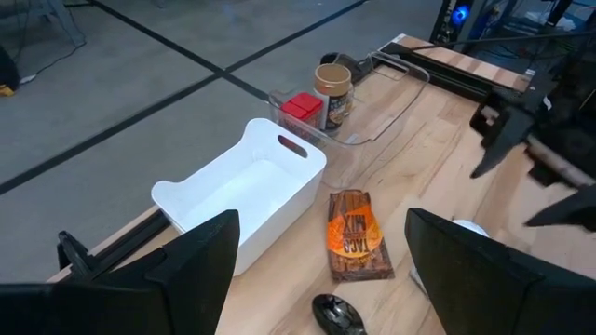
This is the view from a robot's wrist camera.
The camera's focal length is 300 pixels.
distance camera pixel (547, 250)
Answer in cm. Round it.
41 centimetres.

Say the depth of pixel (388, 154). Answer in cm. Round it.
53 centimetres.

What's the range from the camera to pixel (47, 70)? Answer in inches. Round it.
89 inches.

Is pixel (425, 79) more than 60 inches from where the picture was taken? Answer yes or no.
No.

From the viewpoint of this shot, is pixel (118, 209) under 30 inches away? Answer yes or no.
No.

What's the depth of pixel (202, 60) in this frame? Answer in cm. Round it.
243 centimetres.

